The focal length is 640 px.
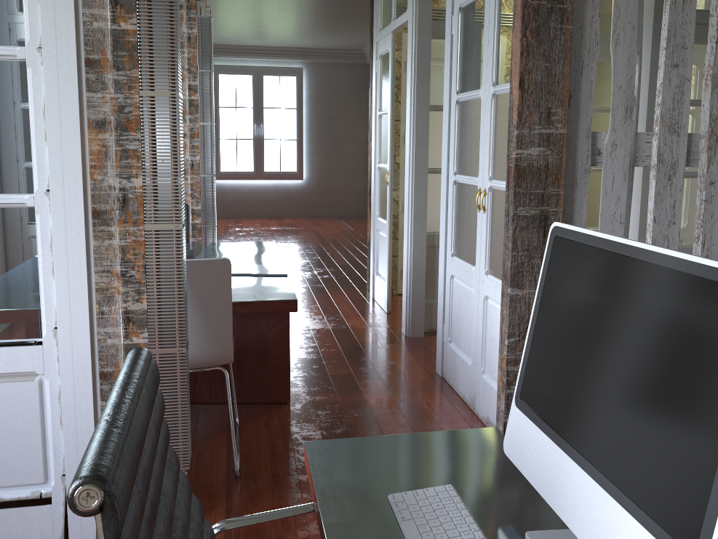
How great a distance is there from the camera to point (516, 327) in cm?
218

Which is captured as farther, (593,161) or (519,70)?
(593,161)

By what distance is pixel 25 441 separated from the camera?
2.08 m

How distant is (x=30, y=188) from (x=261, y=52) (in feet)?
32.1

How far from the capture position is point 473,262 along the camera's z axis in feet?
10.8

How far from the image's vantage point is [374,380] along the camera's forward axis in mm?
3749

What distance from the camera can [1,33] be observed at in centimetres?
184

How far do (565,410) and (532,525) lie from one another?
0.73ft

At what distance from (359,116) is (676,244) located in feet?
32.2

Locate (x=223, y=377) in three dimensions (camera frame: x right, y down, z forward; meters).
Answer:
(-0.70, 0.56, 3.37)

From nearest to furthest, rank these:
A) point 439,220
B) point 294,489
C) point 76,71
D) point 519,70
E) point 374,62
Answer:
1. point 76,71
2. point 519,70
3. point 294,489
4. point 439,220
5. point 374,62

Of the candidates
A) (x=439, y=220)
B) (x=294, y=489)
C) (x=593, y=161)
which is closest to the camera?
(x=593, y=161)

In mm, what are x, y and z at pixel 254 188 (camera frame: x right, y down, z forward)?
(-1873, -1468, 11546)

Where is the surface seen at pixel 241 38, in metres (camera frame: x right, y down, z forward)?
(-1.89, -3.71, 10.20)

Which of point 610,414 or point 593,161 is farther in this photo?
point 593,161

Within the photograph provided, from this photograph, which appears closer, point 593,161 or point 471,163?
point 593,161

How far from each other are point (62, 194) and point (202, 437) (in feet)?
4.86

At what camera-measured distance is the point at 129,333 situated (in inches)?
80.2

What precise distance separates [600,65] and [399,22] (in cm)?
353

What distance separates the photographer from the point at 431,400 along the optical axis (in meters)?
3.46

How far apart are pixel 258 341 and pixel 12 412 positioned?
140cm

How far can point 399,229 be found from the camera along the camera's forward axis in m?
5.70

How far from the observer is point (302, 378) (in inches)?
148
